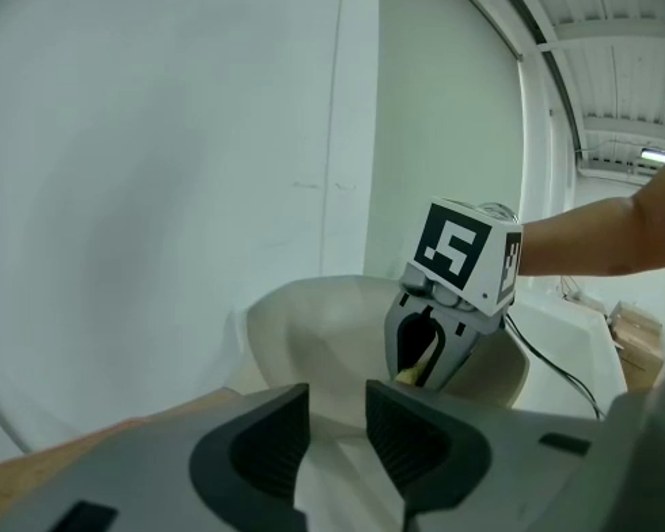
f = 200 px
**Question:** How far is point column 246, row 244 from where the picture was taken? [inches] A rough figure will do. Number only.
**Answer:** 12

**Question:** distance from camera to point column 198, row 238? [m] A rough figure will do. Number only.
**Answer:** 0.27

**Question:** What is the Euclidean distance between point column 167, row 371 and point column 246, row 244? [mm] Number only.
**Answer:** 268

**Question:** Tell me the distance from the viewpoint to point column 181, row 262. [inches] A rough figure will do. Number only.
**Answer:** 10

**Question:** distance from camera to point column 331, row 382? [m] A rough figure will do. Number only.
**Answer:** 0.24

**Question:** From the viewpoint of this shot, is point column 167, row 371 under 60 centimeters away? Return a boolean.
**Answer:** true

